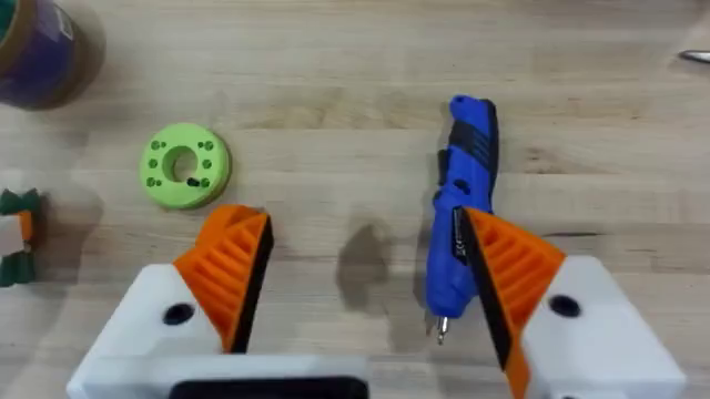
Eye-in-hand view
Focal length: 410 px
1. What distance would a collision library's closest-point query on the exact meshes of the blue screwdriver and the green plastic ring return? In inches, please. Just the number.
8.1
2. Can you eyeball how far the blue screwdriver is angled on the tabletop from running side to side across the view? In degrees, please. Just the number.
82
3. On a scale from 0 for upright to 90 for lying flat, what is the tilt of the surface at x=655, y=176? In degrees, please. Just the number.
90
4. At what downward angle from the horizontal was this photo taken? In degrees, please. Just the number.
80
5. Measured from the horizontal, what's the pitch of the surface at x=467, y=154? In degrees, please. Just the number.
11
